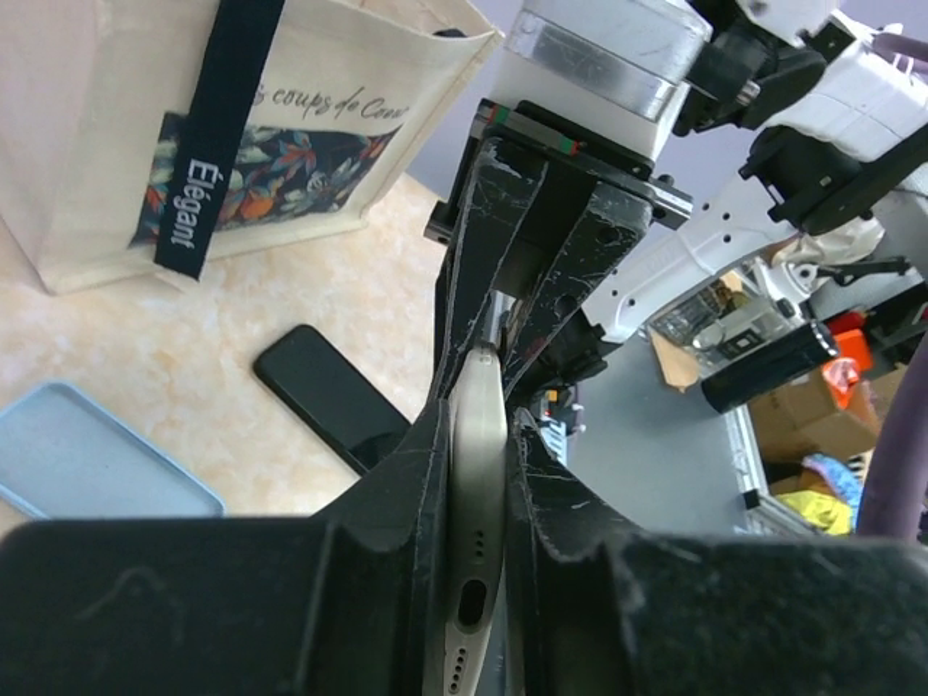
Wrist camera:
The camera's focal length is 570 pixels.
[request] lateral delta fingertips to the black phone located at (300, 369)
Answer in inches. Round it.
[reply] 6 inches left, approximately.
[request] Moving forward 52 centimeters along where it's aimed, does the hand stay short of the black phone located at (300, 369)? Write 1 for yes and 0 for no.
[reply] 0
